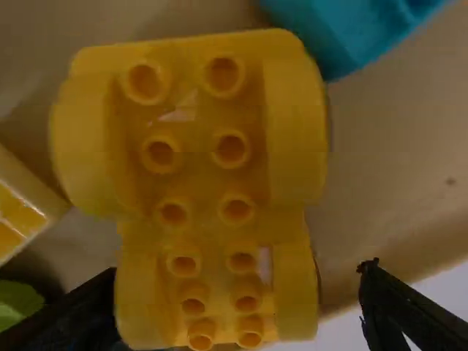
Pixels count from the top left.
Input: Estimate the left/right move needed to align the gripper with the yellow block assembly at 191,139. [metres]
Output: Estimate: 0.011 m to the left.
